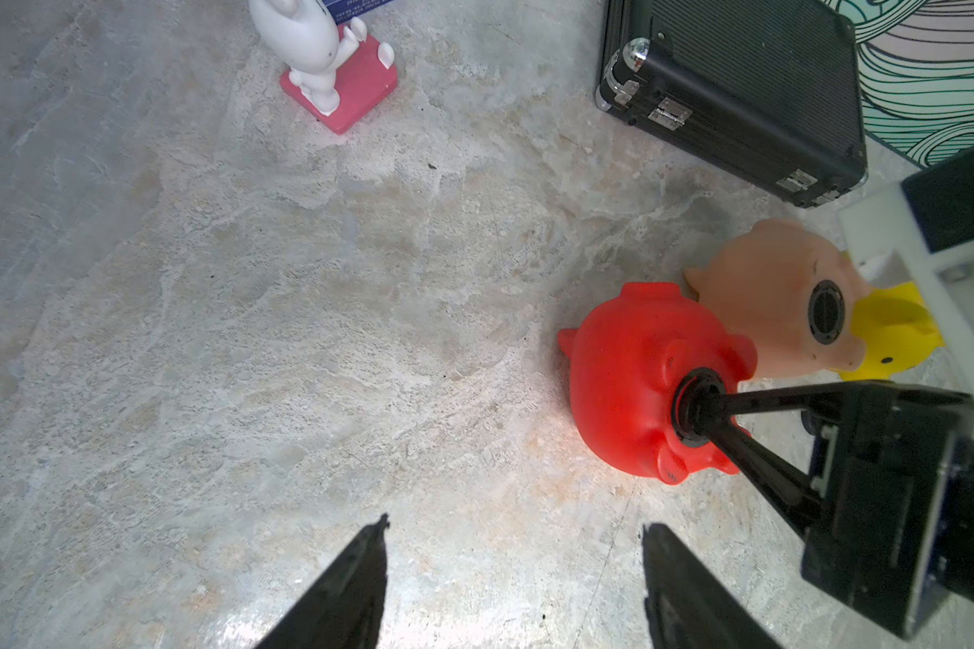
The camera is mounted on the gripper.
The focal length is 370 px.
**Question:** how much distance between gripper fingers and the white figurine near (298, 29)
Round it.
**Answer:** Something like 25 centimetres.

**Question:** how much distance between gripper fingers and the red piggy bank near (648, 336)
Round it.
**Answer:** Something like 15 centimetres.

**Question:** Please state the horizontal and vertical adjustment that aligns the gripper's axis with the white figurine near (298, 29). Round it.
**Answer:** Go 11 centimetres left and 13 centimetres up.

